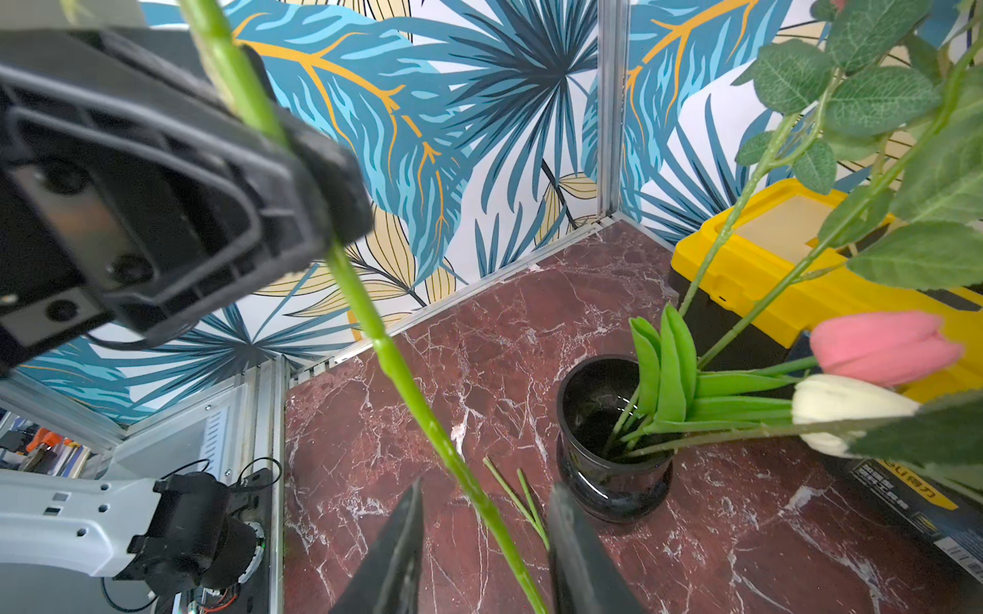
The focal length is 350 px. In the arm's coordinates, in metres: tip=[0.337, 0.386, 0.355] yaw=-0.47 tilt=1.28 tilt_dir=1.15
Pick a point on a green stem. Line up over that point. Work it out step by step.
Green stem: at (837, 427)
Spot straight below the gripper: below the picture
Offset right in the picture ≈ 0.136 m
Offset up in the picture ≈ 0.035 m
Picture right, in the arm's axes = (cos(yaw), sin(yaw)) = (cos(-0.47), sin(-0.47)) = (0.892, -0.453)
Picture up, in the arm's axes = (-sin(yaw), cos(yaw)) = (0.453, 0.892)
Move = offset right · picture right + offset up · picture up = 0.136 · (0.892, -0.453) + 0.035 · (0.453, 0.892) = (0.137, -0.030) m
New position = tip + move = (0.337, 0.386) + (0.137, -0.030) = (0.474, 0.356) m
Distance to move = √(0.137² + (-0.030)²) = 0.140 m
Lined up before moving (within 0.02 m)? 0.140 ≥ 0.02, so no
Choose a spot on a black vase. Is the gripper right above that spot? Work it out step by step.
Black vase: at (619, 491)
Spot straight below the gripper: below the picture
Offset right in the picture ≈ 0.073 m
Offset up in the picture ≈ 0.071 m
Picture right, in the arm's axes = (cos(yaw), sin(yaw)) = (cos(-0.47), sin(-0.47)) = (0.892, -0.453)
Picture up, in the arm's axes = (-sin(yaw), cos(yaw)) = (0.453, 0.892)
Move = offset right · picture right + offset up · picture up = 0.073 · (0.892, -0.453) + 0.071 · (0.453, 0.892) = (0.097, 0.030) m
New position = tip + move = (0.337, 0.386) + (0.097, 0.030) = (0.434, 0.416) m
Distance to move = √(0.097² + 0.030²) = 0.102 m
Lined up (within 0.02 m)? 0.102 ≥ 0.02, so no
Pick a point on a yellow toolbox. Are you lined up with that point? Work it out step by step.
Yellow toolbox: at (773, 239)
Spot straight below the gripper: below the picture
Offset right in the picture ≈ 0.268 m
Offset up in the picture ≈ 0.260 m
Picture right, in the arm's axes = (cos(yaw), sin(yaw)) = (cos(-0.47), sin(-0.47)) = (0.892, -0.453)
Picture up, in the arm's axes = (-sin(yaw), cos(yaw)) = (0.453, 0.892)
Move = offset right · picture right + offset up · picture up = 0.268 · (0.892, -0.453) + 0.260 · (0.453, 0.892) = (0.357, 0.111) m
New position = tip + move = (0.337, 0.386) + (0.357, 0.111) = (0.694, 0.497) m
Distance to move = √(0.357² + 0.111²) = 0.374 m
Lined up (within 0.02 m)? 0.374 ≥ 0.02, so no
